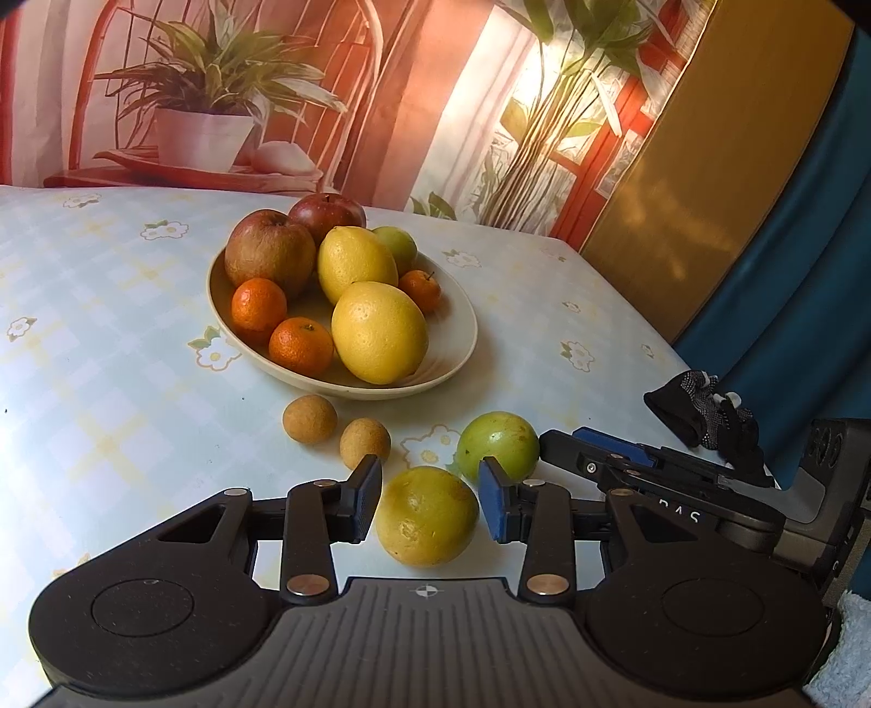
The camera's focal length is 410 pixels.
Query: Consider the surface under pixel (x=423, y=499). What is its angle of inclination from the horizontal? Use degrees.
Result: 26
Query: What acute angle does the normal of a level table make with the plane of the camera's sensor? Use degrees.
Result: 38
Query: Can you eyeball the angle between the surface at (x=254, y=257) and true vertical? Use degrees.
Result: 25
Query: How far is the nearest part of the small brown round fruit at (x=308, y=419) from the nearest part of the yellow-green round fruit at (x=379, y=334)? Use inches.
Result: 1.0
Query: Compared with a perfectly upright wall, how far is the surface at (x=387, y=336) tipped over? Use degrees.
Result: 41
